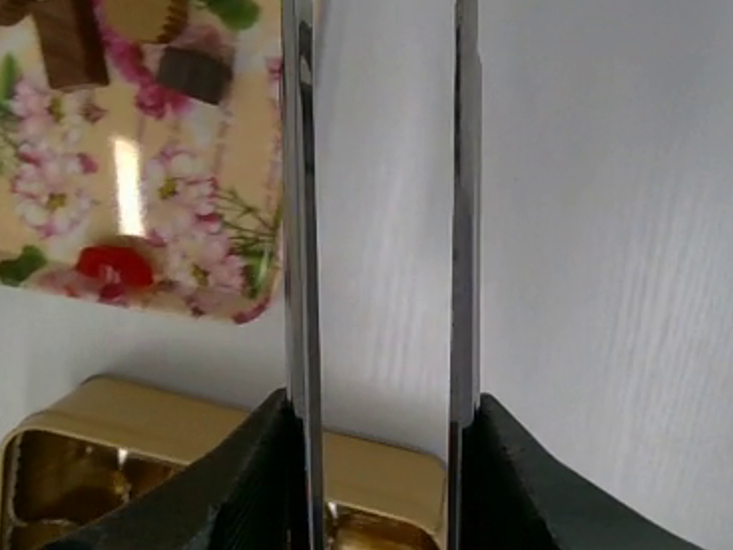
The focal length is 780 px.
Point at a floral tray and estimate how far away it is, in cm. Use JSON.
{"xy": [78, 170], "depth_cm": 32.6}
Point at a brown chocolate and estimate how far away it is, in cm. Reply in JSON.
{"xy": [68, 32], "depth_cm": 29.7}
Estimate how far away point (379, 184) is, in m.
0.314
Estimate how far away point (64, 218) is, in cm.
33.2
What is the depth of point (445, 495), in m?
0.315
